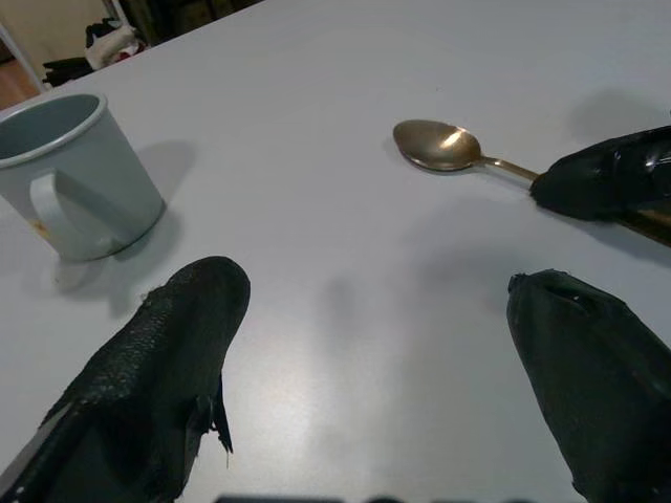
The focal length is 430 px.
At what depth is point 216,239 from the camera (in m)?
0.26

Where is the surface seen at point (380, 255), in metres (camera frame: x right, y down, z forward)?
(0.022, 0.002, 0.228)

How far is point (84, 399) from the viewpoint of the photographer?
0.187 ft

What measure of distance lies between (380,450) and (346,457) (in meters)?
0.01

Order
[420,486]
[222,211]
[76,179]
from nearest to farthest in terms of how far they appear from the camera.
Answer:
[420,486]
[76,179]
[222,211]

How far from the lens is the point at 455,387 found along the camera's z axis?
171 millimetres

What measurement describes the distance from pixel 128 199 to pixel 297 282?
0.407 feet

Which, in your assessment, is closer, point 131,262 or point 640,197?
point 640,197

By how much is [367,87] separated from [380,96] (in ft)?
0.08

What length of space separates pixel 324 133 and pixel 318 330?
0.17m

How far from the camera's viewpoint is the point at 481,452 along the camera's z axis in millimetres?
153

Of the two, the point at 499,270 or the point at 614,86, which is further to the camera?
the point at 614,86

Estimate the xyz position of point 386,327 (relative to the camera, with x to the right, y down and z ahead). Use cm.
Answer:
(2.2, 3.5, 19.7)

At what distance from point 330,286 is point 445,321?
60 mm

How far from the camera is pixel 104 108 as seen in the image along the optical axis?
239mm

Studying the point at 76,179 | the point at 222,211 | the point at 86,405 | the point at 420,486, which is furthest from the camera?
the point at 222,211

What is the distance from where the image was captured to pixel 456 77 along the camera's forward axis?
0.34 meters

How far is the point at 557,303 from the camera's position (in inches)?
3.21

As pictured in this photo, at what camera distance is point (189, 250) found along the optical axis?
26.1cm

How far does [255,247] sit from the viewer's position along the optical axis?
0.25 m

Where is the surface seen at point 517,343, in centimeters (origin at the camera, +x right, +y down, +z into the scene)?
(4.1, 2.1, 9.9)

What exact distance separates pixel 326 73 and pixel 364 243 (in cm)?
23.0

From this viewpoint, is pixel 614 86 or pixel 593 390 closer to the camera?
pixel 593 390
